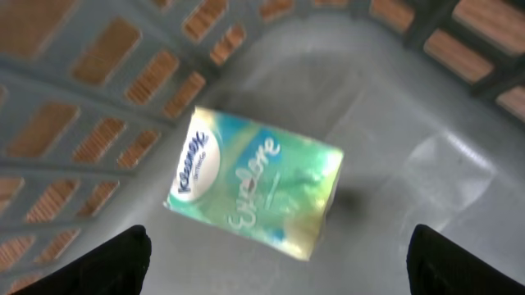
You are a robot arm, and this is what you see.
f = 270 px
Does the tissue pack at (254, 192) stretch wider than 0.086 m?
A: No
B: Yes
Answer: A
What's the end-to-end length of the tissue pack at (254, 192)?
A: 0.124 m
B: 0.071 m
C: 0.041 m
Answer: B
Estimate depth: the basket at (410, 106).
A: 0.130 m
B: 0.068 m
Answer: A
